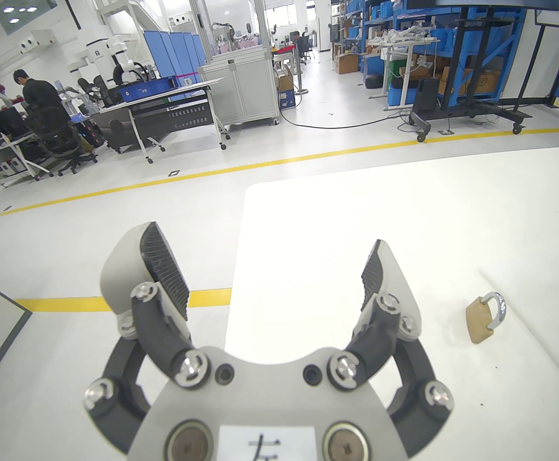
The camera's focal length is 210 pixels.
When the white label located at (266, 443) and the blue crate located at (144, 89) are compared by camera distance, the farther is the blue crate.
The spot at (472, 220) lies at roughly 0.34 m from the camera.
In this image, the depth of the spot at (429, 18) is roughly 2.36 m.
The spot at (86, 177) is more remote from the camera than the spot at (205, 259) by 1.43 m.
